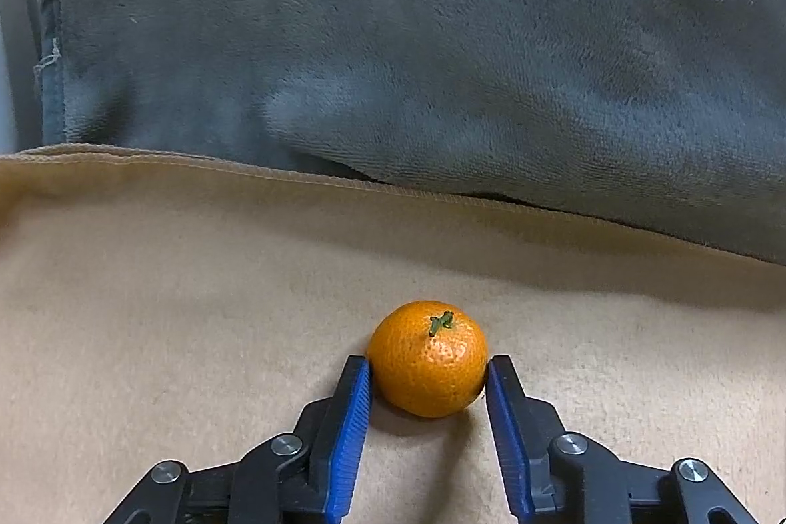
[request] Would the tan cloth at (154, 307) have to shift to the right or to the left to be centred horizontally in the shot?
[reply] right
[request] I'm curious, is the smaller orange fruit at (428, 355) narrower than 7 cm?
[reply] Yes.
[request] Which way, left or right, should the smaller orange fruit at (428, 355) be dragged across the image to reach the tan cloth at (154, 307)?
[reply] left
